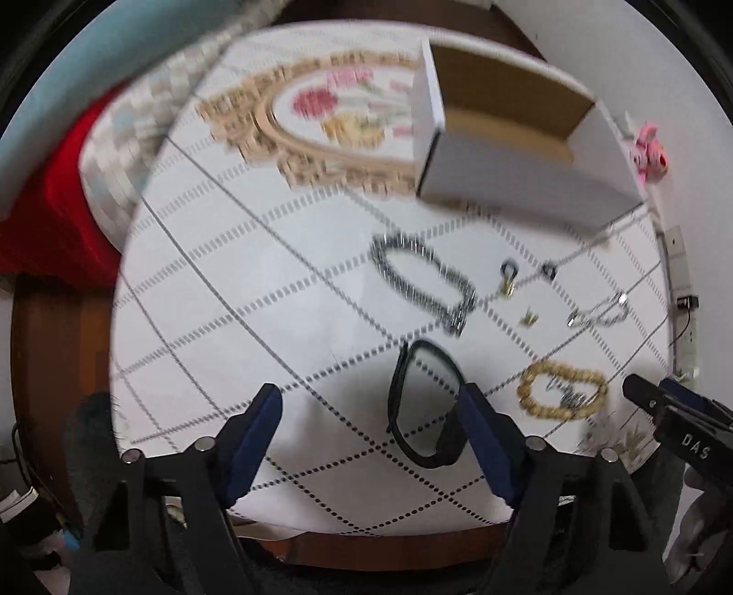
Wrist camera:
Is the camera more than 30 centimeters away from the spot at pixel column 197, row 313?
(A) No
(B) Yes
(A)
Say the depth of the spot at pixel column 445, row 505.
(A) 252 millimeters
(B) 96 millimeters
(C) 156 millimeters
(C)
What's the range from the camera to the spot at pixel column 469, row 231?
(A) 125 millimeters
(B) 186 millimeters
(B)
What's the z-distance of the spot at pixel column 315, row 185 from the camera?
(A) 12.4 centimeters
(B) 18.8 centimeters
(B)
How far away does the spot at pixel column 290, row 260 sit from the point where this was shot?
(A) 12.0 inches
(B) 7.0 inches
(B)
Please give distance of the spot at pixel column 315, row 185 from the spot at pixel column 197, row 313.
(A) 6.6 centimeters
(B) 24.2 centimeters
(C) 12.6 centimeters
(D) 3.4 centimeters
(C)
